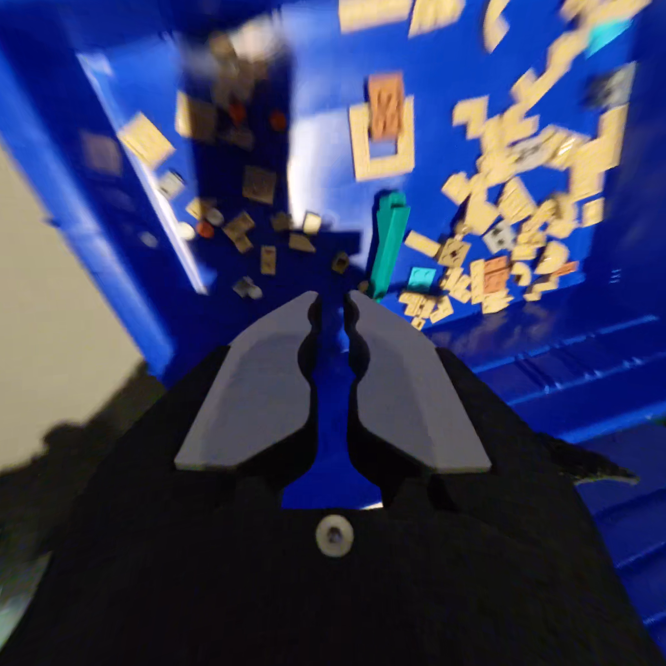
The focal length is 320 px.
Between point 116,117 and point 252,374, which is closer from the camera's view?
point 252,374

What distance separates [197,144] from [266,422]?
14.3cm

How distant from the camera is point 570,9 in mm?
140

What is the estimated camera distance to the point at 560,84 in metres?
0.160

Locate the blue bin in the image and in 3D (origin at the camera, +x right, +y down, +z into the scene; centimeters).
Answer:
[91, 226], at (-9.1, -4.0, 11.8)

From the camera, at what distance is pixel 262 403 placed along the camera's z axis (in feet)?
0.255

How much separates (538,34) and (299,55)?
118 millimetres

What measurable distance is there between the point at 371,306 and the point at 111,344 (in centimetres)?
17.3

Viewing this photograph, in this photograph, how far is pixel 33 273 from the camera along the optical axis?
0.169 metres

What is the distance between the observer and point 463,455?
0.067 meters

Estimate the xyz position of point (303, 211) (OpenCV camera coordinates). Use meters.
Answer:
(-0.016, -0.068, 0.172)

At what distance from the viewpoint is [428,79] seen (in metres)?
0.149

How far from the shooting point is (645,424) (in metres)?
0.327

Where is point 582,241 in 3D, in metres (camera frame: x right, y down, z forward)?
(0.171, -0.063, 0.213)

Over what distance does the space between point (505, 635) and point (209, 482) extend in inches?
2.00

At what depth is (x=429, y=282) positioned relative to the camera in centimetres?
20.6

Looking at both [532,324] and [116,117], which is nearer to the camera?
[116,117]

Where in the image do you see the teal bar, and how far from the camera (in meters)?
[389,243], 0.176 meters

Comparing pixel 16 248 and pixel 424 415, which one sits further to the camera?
pixel 16 248
